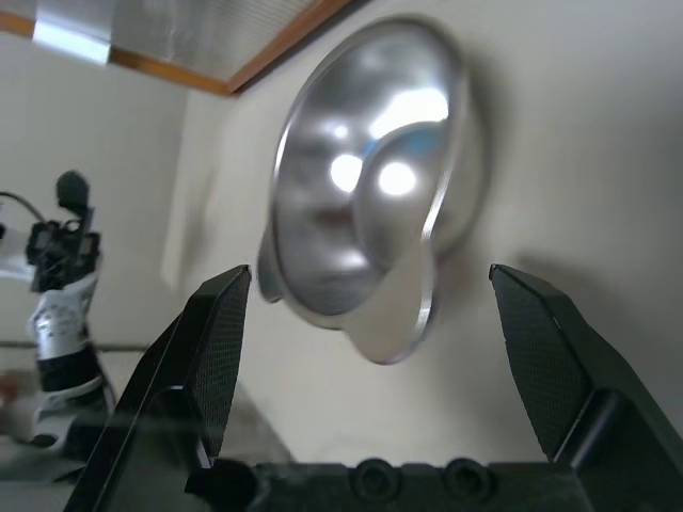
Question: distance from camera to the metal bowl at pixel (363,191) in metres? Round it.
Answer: about 0.21 metres

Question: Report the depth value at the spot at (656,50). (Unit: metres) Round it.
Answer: about 0.11 metres

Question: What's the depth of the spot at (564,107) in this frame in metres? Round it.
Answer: about 0.13 metres

